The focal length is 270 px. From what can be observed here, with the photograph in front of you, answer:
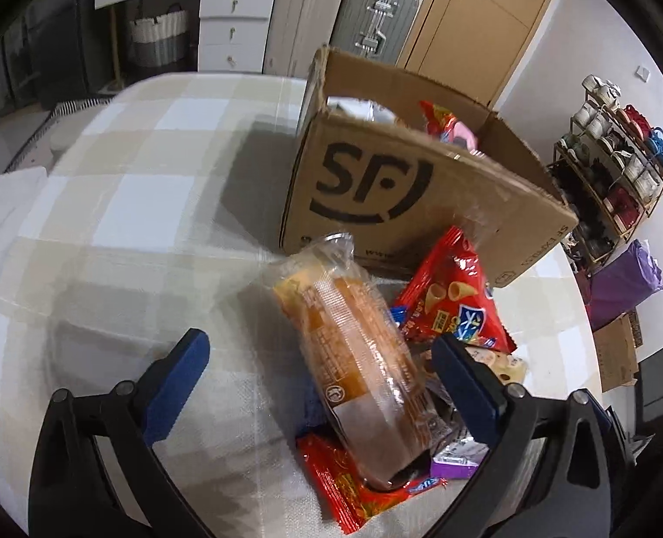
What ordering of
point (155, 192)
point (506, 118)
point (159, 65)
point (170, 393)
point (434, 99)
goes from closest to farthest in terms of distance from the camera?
point (170, 393), point (155, 192), point (434, 99), point (159, 65), point (506, 118)

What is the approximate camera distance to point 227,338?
168mm

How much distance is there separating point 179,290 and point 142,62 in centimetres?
199.3

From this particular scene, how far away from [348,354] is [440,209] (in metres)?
0.11

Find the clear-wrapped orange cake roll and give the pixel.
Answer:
(353, 364)

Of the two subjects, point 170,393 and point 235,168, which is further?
point 235,168

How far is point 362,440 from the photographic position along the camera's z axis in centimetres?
11.5

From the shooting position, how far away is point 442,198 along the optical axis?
0.516 ft

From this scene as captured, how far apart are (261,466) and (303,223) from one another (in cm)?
16.7

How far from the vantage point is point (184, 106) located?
0.28 meters

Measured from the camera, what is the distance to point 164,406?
6.4 cm

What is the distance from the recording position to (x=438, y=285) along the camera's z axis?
0.612 ft

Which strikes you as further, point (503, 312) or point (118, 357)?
point (503, 312)

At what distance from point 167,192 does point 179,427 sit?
19.8 cm

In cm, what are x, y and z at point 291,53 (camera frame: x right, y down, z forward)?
(-23.5, -132.8, 124.6)

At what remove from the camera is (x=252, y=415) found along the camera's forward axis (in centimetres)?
14.8

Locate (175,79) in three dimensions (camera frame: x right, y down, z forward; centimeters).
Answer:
(-26.9, -32.6, 31.7)

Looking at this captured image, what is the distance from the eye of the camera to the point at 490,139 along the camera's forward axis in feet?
0.86

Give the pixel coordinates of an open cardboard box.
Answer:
(414, 191)
